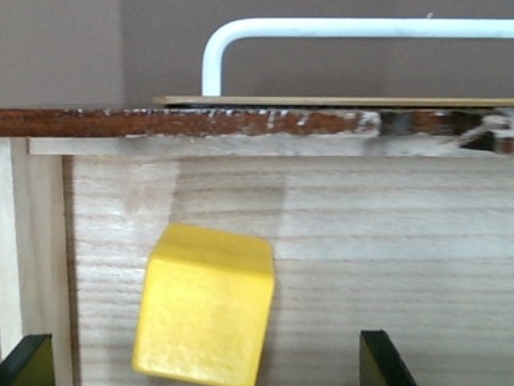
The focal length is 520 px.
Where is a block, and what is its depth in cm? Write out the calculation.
Location: (205, 305)
Endpoints: (192, 382), (218, 231)
Apparent size = sqrt((218 - 192)^2 + (382 - 231)^2) = 153 px
Actual size: about 6.4 cm
Distance = focal length * actual size / apparent size = 520 * 6.4 / 153 = 21.8 cm
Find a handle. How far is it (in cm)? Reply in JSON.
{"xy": [413, 30], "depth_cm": 19.6}
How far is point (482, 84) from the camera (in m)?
0.341
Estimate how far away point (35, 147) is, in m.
0.204
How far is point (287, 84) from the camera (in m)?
0.342
